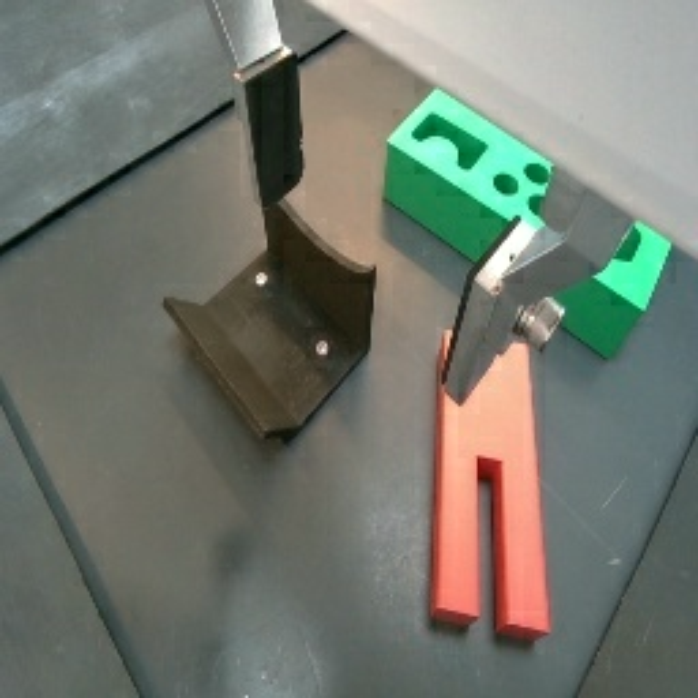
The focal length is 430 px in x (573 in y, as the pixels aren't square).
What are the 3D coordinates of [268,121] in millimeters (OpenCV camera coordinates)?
(-27, -64, 160)

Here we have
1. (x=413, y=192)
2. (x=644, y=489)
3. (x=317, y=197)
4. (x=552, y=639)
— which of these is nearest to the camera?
(x=552, y=639)

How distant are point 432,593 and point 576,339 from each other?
0.204m

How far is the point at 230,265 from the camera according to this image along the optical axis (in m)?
0.382

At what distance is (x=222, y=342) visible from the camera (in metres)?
0.326

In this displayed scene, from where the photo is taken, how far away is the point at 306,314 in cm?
34.9

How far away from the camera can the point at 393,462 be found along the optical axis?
0.993 ft

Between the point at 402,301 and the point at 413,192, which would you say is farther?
the point at 413,192

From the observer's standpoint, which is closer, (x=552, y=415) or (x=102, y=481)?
(x=102, y=481)

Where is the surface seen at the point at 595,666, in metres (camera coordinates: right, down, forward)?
(0.145, 0.136, 0.240)

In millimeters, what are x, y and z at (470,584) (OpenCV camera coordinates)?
(74, 102, 244)

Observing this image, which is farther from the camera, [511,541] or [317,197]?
[317,197]

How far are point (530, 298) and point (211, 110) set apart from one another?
451 millimetres

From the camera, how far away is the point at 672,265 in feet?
1.262

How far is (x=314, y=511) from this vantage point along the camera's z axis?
0.942 feet

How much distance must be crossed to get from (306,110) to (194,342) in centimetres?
28.0

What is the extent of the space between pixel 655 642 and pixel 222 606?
24.8cm

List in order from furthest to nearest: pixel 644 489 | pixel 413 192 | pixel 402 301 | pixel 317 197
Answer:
pixel 317 197 > pixel 413 192 > pixel 402 301 > pixel 644 489

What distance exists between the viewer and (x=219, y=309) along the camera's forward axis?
0.352 meters

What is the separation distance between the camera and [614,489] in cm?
29.4

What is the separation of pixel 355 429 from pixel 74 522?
0.644 feet

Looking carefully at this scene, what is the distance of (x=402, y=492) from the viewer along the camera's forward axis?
0.293 m

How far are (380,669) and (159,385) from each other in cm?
21.8
